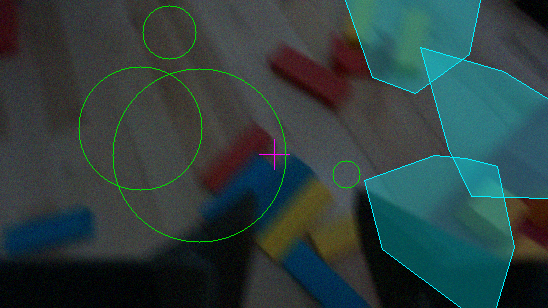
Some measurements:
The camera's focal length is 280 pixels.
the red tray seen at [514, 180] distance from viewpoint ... 24.4 centimetres.
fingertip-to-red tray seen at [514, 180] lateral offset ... 19.8 centimetres right.
